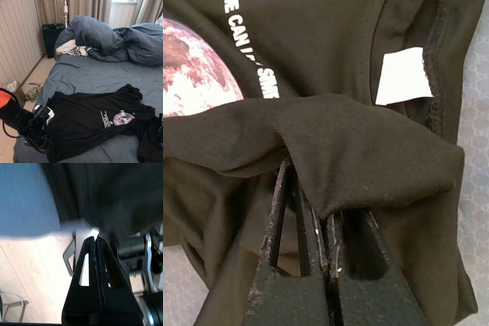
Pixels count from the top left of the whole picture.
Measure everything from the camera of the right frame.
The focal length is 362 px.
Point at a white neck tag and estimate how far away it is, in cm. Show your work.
Position in the image: (402, 75)
Edge pixels: (396, 52), (404, 101)
Apparent span = √((404 - 396)² + (101 - 52)²) = 50 px
Actual span ≈ 2.5 cm
Depth = focal length · actual span / apparent span = 362 · 2.5 / 50 = 18.1 cm
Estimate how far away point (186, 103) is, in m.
0.210
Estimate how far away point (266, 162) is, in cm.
14.2
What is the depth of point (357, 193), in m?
0.110
